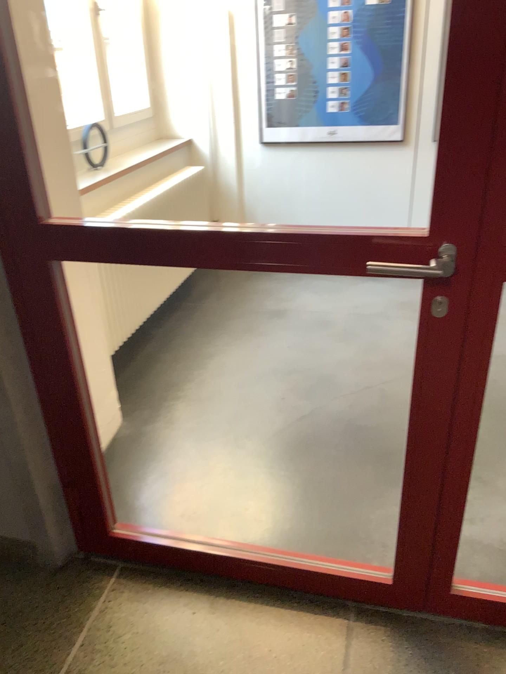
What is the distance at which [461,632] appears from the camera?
1.55 metres

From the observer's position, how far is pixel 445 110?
0.99m

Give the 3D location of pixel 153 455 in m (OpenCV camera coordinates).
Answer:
(-0.41, 0.48, 2.26)

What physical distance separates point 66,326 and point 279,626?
39.9 inches

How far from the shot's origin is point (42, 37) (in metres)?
1.82

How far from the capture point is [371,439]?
231 centimetres

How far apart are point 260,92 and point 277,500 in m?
2.65

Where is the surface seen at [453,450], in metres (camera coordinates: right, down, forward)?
(0.47, 0.27, 1.32)

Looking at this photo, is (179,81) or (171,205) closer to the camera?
(171,205)

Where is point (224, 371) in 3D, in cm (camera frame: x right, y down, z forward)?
(-15, 18, 283)

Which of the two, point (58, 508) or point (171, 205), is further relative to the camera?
point (171, 205)

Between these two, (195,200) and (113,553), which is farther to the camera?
(195,200)

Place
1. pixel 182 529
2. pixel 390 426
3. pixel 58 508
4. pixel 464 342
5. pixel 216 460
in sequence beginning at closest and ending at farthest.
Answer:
pixel 464 342
pixel 58 508
pixel 182 529
pixel 216 460
pixel 390 426

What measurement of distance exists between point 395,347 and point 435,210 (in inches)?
75.9

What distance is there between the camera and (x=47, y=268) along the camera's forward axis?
136 cm

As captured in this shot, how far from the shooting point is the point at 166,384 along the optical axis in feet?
9.02

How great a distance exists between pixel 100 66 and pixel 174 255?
2903 mm

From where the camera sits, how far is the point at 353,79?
11.0 feet

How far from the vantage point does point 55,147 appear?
1.85m

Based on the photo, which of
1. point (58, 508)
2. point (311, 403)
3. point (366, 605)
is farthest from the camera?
point (311, 403)

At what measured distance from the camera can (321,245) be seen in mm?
1175

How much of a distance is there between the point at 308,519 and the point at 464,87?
4.72 feet

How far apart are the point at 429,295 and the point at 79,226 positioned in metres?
0.80
